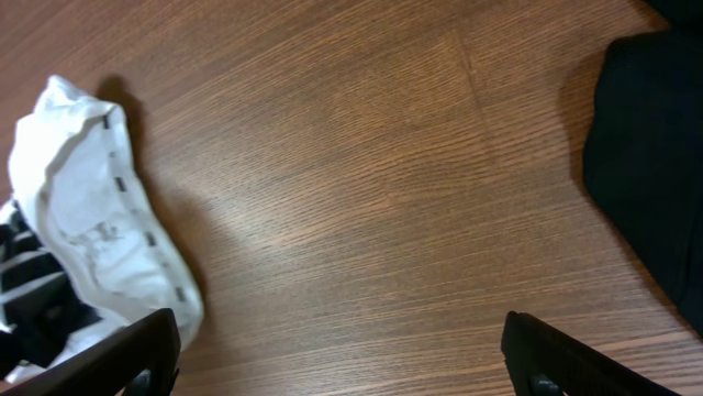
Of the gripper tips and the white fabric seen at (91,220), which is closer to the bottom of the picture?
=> the gripper tips
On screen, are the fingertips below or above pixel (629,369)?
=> above
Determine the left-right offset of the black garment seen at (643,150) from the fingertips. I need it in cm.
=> right by 16.5
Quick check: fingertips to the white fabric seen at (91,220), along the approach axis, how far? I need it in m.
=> 0.177
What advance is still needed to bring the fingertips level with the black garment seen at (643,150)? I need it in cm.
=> 12.1
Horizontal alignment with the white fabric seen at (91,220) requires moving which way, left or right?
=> left
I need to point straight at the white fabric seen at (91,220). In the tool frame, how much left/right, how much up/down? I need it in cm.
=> left by 20.8, down by 6.4
